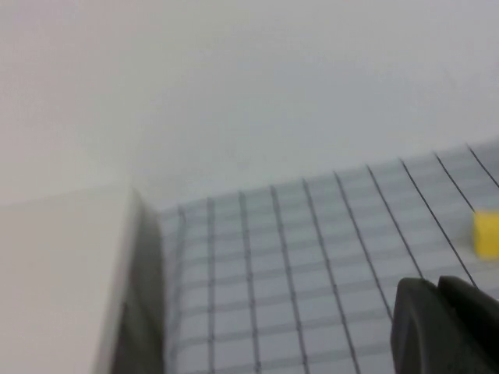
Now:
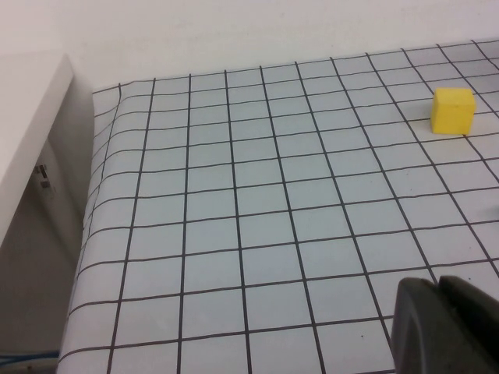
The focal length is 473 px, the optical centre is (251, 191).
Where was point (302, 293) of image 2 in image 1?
out of view
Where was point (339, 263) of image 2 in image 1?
out of view
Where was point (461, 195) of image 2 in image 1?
out of view
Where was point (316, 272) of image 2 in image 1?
out of view
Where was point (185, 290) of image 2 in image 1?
out of view
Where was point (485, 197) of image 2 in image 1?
out of view
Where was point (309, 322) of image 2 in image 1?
out of view
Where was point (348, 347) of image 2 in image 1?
out of view
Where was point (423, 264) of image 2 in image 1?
out of view
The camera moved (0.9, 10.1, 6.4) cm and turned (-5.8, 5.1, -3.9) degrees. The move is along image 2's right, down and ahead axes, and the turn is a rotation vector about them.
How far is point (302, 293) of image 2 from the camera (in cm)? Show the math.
Match in image 1: out of view, so can't triangulate
Depth by eye: about 38.7 cm
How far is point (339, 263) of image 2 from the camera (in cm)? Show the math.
Match in image 1: out of view, so can't triangulate
Depth by eye: about 40.8 cm
